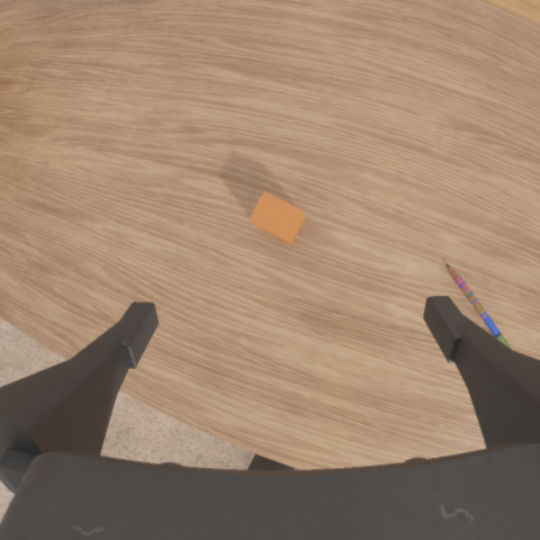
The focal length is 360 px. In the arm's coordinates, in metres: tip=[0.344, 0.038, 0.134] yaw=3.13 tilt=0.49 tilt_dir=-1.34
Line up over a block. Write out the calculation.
Block: at (277, 217)
Spot straight below the gripper: (319, 295)
Error right in the image ≈ -0.031 m
Error up in the image ≈ 0.064 m
Image right, in the arm's axes = (cos(yaw), sin(yaw)) = (cos(3.13), sin(3.13)) = (-1.000, 0.012)
Image up, in the arm's axes = (-sin(yaw), cos(yaw)) = (-0.012, -1.000)
Move = error right × image right + error up × image up = -0.031 × (-1.000, 0.012) + 0.064 × (-0.012, -1.000) = (0.030, -0.064) m
Goal = tip + move = (0.344, 0.038) + (0.030, -0.064) = (0.374, -0.026) m
Length of the move = √(0.030² + (-0.064)²) = 0.071 m
Lined up already (within 0.02 m)? 0.071 ≥ 0.02, so no
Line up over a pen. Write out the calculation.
Pen: at (477, 306)
Spot straight below the gripper: (319, 295)
Error right in the image ≈ 0.143 m
Error up in the image ≈ -0.013 m
Image right, in the arm's axes = (cos(yaw), sin(yaw)) = (cos(3.13), sin(3.13)) = (-1.000, 0.012)
Image up, in the arm's axes = (-sin(yaw), cos(yaw)) = (-0.012, -1.000)
Move = error right × image right + error up × image up = 0.143 × (-1.000, 0.012) + (-0.013) × (-0.012, -1.000) = (-0.143, 0.015) m
Goal = tip + move = (0.344, 0.038) + (-0.143, 0.015) = (0.201, 0.053) m
Length of the move = √((-0.143)² + 0.015²) = 0.144 m
Lined up already (within 0.02 m)? 0.144 ≥ 0.02, so no
